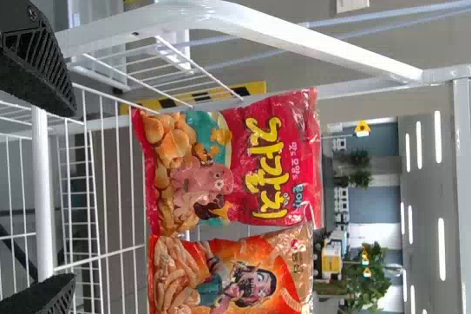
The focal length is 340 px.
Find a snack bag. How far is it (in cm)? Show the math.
Location: (225, 295)
Edges: (149, 300), (311, 287)
Size in pixels = √((311 - 149)² + (300 - 287)²) = 163 px
Physical size ≈ 20.1 cm
Distance = focal length × physical size / size in pixels = 340 × 20.1 / 163 = 41.9 cm
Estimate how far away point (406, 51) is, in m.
1.224
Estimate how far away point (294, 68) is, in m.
1.435
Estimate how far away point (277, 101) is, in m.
0.406
